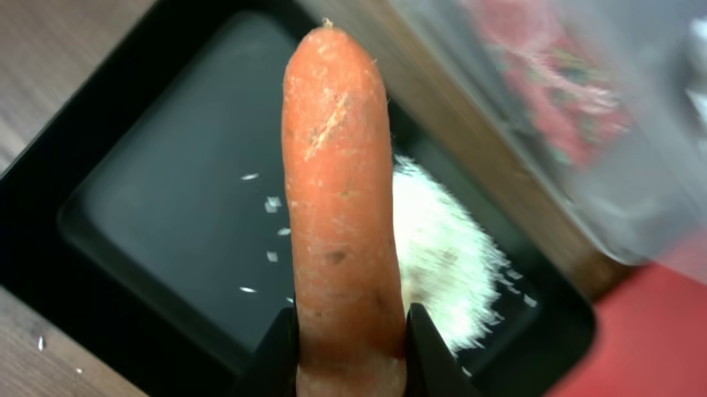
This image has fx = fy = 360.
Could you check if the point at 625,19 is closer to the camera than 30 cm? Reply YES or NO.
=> YES
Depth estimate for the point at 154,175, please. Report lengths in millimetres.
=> 195 mm
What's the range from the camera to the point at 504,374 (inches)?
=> 8.5 in
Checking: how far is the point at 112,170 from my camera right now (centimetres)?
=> 19.3 cm
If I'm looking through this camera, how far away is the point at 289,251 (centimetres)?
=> 20.6 cm
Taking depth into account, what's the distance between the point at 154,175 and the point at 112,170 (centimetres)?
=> 2.2 cm
